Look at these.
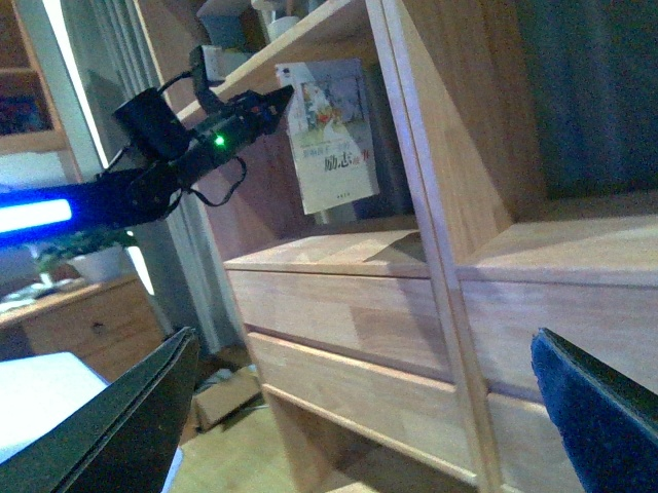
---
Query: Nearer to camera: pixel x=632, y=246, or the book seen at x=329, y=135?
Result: pixel x=632, y=246
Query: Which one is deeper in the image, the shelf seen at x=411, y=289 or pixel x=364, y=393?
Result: pixel x=364, y=393
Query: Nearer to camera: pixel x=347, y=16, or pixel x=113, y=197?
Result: pixel x=113, y=197
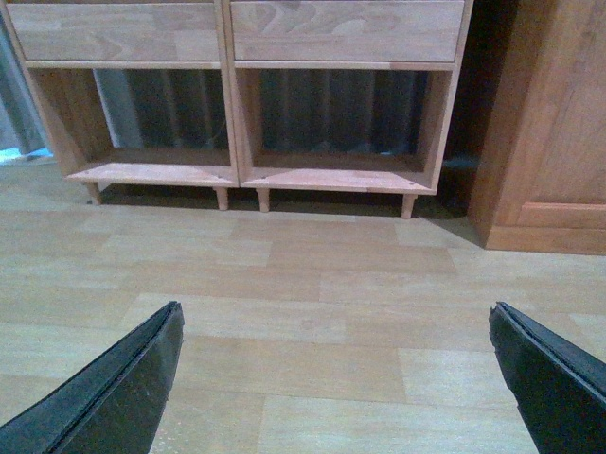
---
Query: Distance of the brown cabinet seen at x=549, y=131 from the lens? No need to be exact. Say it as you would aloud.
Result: eight hundred sixty millimetres
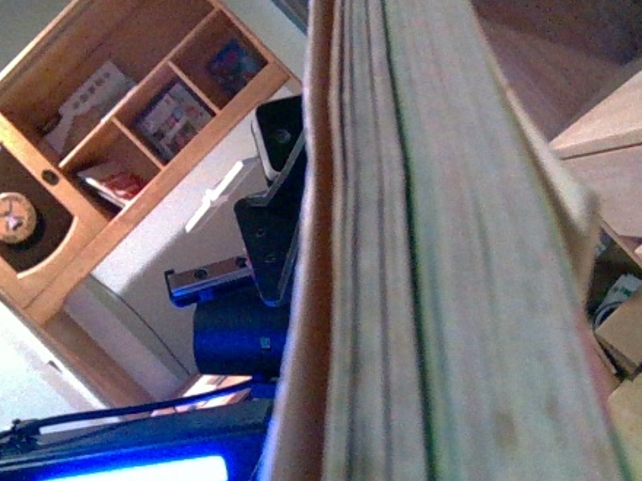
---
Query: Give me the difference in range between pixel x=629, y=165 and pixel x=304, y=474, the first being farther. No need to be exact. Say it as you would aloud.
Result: five hundred twenty-six millimetres
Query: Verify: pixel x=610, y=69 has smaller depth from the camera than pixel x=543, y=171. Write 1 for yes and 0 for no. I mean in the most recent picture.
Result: 0
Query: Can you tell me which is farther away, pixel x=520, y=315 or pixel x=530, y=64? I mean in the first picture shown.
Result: pixel x=530, y=64
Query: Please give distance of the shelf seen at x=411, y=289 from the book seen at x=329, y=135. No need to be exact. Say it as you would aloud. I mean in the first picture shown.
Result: two hundred thirty-nine millimetres
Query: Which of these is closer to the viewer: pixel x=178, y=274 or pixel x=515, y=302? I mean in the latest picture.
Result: pixel x=515, y=302
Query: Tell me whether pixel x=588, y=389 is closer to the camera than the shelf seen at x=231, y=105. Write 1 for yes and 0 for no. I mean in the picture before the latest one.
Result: 1
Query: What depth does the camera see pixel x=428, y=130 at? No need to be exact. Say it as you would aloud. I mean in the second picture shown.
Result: one thousand one hundred twenty-one millimetres
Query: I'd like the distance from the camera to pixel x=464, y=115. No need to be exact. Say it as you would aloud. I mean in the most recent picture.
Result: sixty-six millimetres
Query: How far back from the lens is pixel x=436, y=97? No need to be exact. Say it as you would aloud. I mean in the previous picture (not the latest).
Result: one thousand forty-three millimetres
